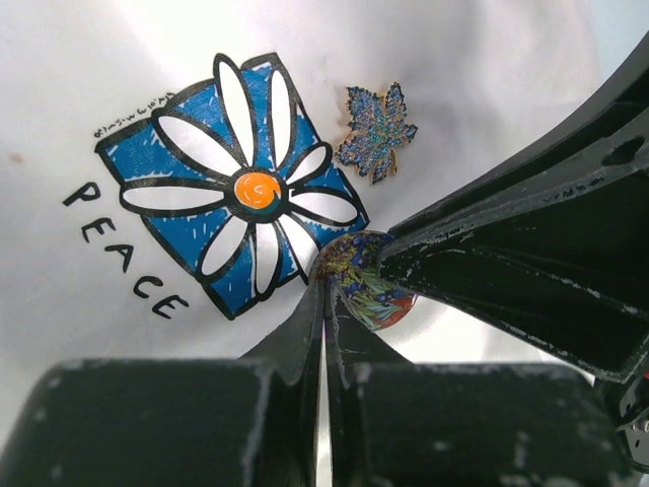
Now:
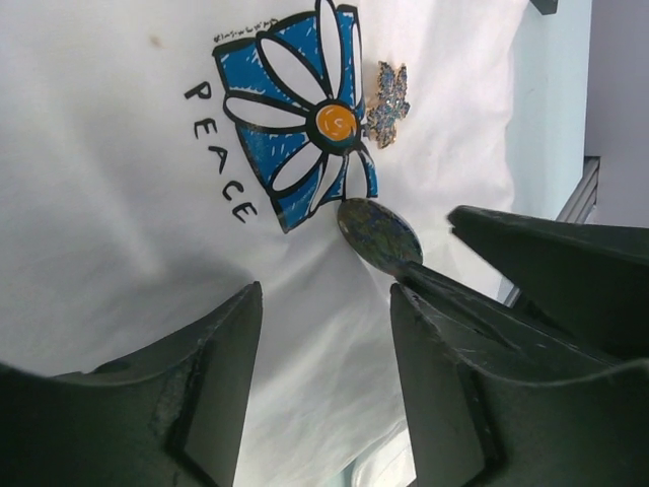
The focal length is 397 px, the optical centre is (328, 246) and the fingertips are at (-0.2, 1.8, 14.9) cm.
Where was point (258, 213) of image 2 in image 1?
[189, 305]
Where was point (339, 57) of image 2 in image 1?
[248, 120]
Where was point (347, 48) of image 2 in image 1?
[260, 106]
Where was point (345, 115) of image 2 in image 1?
[264, 180]
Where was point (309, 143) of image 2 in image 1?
[233, 217]
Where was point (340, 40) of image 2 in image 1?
[248, 101]
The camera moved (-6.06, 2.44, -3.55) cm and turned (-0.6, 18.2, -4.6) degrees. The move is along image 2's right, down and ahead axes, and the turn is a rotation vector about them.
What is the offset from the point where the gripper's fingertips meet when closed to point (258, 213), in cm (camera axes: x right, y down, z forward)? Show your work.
Same point in image 1: (189, 305)
Lens distortion: small
Without the rotation = (189, 305) rotated by (0.6, -18.2, 4.6) degrees = (18, 292)
Shift in x = 18 - 258 = -240 px
Pixels from centre = 18 - 328 = -310 px
Depth = (focal length · move right - pixels from centre · move ahead) / shift = (397 · (-6.06) - (-310) · (-3.55)) / (-240) = (-2405.82 - 1100.5) / (-240) = -3506.32 / (-240) = 14.6 cm
Right of the camera = (x - centre x) · depth / focal length = (258 - 328) · 14.6 / 397 = -2.6 cm
Down from the camera = (y - centre y) · depth / focal length = (213 - 246) · 14.6 / 397 = -1.2 cm
Offset = (right, down, depth) - fingertips = (-2.6, -1.2, 14.6) - (-0.2, 1.8, 14.9) = (-2.4, -3.0, -0.3) cm
If I closed now, would that point be between the fingertips? no
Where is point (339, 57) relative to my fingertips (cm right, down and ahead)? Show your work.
Same point in image 1: (248, 120)
Lens distortion: small
Without the rotation = (248, 120) rotated by (0.6, -18.2, 4.6) degrees = (115, 87)
Shift in x = 115 - 339 = -224 px
Pixels from centre = 115 - 328 = -213 px
Depth = (focal length · move right - pixels from centre · move ahead) / shift = (397 · (-6.06) - (-213) · (-3.55)) / (-224) = (-2405.82 - 756.15) / (-224) = -3161.97 / (-224) = 14.1 cm
Right of the camera = (x - centre x) · depth / focal length = (339 - 328) · 14.1 / 397 = 0.4 cm
Down from the camera = (y - centre y) · depth / focal length = (57 - 246) · 14.1 / 397 = -6.7 cm
Offset = (right, down, depth) - fingertips = (0.4, -6.7, 14.1) - (-0.2, 1.8, 14.9) = (0.6, -8.5, -0.8) cm
If I closed now, would that point be between the fingertips? no
